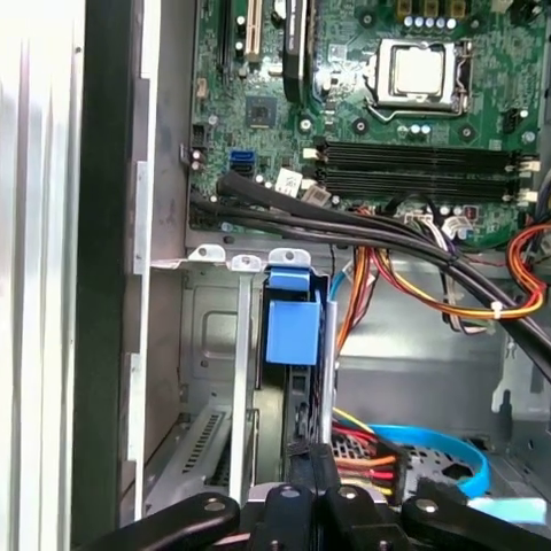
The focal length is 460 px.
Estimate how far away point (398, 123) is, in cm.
32.2
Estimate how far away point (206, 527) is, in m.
0.10
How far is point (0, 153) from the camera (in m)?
0.35
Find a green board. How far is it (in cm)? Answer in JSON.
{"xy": [507, 51], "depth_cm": 31.6}
